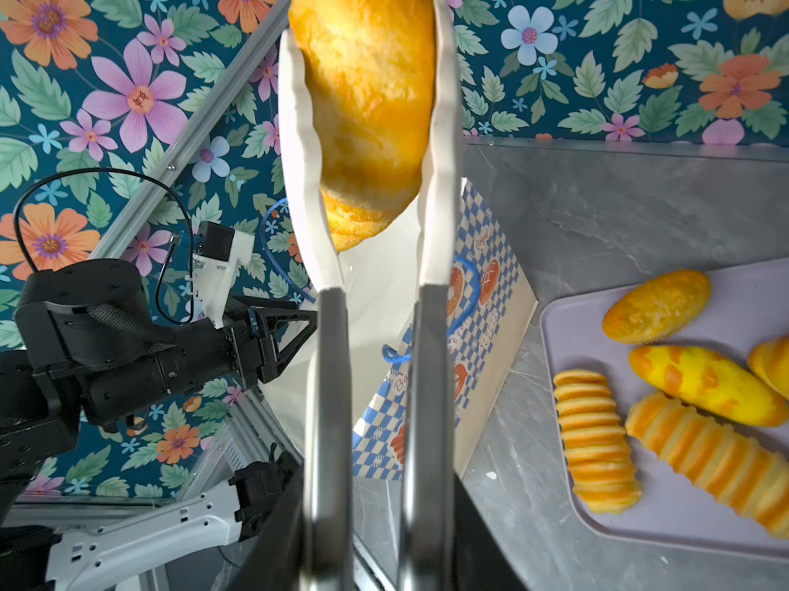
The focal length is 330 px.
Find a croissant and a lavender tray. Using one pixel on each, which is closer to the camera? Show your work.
Croissant: pixel (714, 462), depth ≈ 31.8 cm
Lavender tray: pixel (767, 302), depth ≈ 37.4 cm
Depths: 31.8 < 37.4
Closer: croissant
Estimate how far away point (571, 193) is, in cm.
56.0
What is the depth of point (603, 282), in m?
0.477
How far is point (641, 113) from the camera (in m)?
0.512
